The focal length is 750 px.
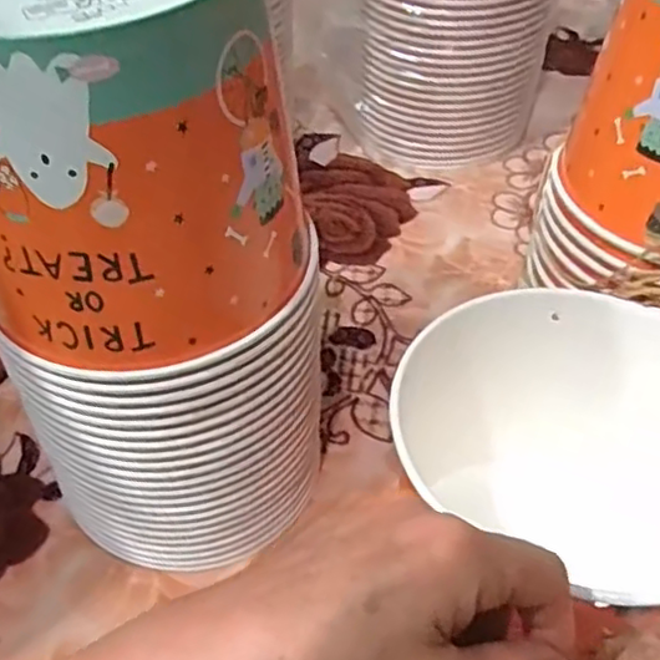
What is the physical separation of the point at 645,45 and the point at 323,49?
1.350ft

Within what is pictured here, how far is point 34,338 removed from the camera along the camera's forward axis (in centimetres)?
30.0

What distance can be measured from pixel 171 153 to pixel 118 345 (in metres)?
0.083

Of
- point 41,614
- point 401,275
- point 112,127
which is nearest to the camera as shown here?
point 112,127

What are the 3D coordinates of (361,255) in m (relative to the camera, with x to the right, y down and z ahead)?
(0.025, -0.060, 0.617)

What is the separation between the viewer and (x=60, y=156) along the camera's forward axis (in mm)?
242

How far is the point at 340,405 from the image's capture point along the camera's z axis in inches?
19.86

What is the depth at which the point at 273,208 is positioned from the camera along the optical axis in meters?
0.300

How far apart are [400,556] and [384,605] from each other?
15 mm

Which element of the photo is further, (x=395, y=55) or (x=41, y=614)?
(x=395, y=55)

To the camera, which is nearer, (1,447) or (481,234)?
(1,447)

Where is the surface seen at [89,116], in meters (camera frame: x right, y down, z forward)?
(-0.076, -0.068, 0.234)

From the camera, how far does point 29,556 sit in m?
0.420

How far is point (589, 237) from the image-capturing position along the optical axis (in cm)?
41.1

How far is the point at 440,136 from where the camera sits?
0.662 m

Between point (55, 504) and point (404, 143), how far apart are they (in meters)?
0.432

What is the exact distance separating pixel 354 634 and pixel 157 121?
0.169 m

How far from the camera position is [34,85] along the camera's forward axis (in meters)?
0.227

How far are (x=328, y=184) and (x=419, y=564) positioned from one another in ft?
1.690

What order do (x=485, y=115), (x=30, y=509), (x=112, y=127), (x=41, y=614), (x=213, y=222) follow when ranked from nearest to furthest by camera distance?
(x=112, y=127)
(x=213, y=222)
(x=41, y=614)
(x=30, y=509)
(x=485, y=115)

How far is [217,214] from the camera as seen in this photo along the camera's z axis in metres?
0.275

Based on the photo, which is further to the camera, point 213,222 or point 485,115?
point 485,115

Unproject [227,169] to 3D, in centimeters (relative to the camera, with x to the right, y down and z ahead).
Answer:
(-3.7, -5.7, 26.9)
